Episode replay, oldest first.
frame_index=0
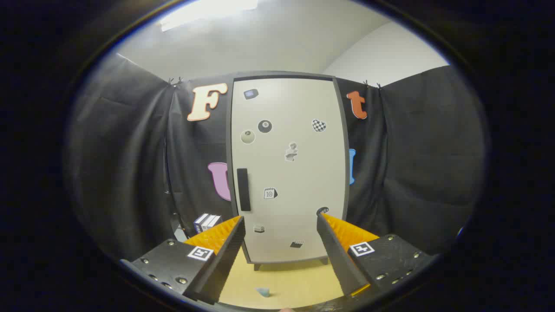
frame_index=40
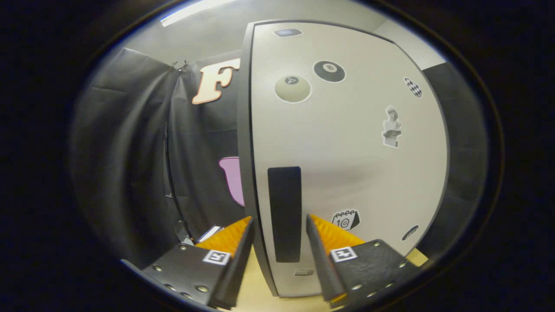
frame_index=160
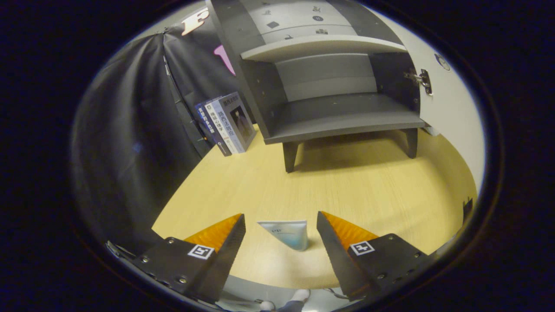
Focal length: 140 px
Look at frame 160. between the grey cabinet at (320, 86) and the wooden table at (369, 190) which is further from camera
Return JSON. {"answer": "grey cabinet"}
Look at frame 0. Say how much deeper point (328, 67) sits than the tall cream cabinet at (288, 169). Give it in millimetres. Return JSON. {"answer_mm": 1328}
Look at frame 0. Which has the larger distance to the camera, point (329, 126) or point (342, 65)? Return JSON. {"answer": "point (342, 65)"}
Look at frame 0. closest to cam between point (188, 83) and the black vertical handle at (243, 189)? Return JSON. {"answer": "black vertical handle at (243, 189)"}
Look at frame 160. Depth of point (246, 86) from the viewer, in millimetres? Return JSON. {"answer_mm": 206}
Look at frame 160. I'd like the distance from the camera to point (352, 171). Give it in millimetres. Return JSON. {"answer_mm": 308}
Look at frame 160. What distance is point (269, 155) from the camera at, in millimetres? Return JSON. {"answer_mm": 478}
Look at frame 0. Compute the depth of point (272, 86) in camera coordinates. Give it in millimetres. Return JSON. {"answer_mm": 398}
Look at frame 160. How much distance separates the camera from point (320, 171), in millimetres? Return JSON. {"answer_mm": 345}
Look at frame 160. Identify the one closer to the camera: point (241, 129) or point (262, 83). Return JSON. {"answer": "point (262, 83)"}
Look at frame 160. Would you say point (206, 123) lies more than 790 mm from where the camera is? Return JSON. {"answer": false}
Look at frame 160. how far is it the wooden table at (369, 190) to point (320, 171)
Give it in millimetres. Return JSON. {"answer_mm": 133}
